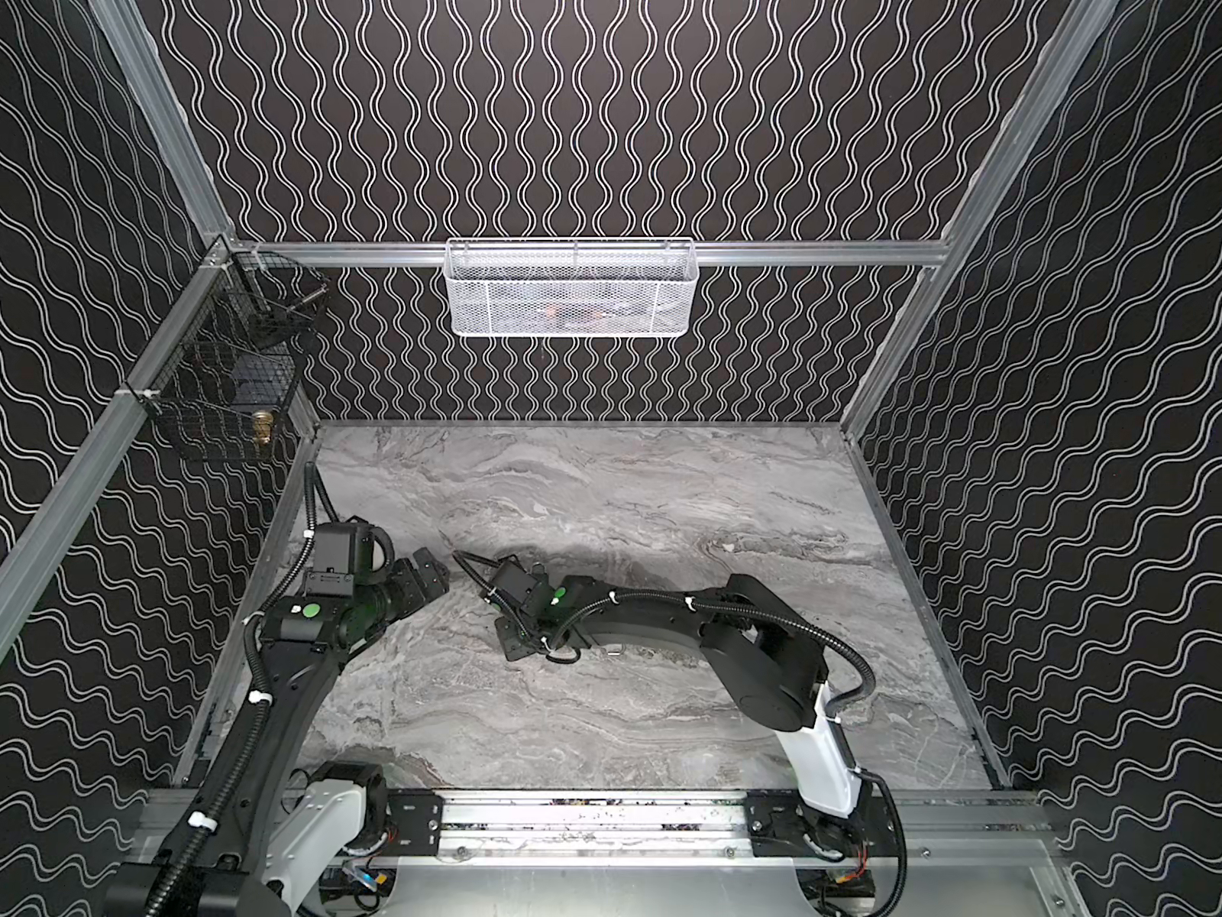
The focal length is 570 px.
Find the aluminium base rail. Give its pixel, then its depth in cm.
(991, 832), 76.9 cm
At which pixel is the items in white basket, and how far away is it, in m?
(547, 310), 0.975 m
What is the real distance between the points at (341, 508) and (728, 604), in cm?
79.2
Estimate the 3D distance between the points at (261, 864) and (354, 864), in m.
0.366
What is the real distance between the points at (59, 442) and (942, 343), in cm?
128.0
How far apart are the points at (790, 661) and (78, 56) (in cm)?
102.0
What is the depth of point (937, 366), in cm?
99.5
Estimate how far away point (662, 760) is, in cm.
81.5
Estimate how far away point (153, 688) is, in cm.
79.4
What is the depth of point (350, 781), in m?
0.650
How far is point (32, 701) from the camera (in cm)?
59.2
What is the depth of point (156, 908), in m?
0.367
